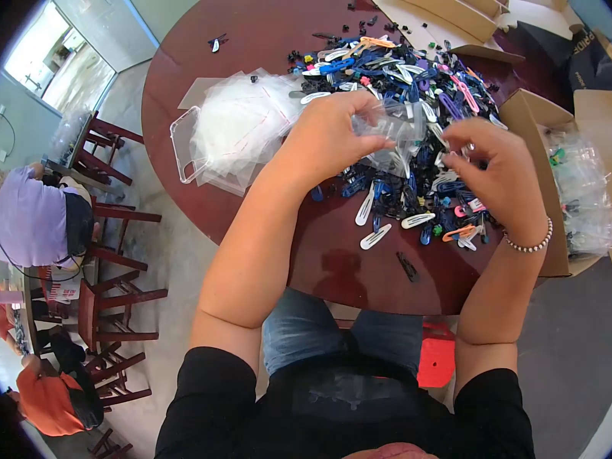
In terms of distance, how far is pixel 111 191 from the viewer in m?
1.295

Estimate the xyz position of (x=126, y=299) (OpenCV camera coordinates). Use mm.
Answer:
(-965, 364, 945)

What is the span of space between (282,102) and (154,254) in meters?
1.318

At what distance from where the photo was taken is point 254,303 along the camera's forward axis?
0.839 feet

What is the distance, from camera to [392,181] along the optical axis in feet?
0.965

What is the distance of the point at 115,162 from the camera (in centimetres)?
148.6

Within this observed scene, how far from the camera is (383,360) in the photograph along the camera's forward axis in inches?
15.87

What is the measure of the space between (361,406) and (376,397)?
21 millimetres

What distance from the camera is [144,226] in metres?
1.248

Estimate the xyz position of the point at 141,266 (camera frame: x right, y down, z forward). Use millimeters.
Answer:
(-1028, 226, 1189)

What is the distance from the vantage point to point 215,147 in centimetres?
32.0

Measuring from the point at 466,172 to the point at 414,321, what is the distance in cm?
44.0

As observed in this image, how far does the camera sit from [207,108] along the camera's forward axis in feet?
1.089

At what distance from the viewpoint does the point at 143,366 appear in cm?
111.1

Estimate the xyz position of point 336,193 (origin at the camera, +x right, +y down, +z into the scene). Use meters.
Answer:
(0.040, -0.049, 0.312)

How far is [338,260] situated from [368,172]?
12.4cm
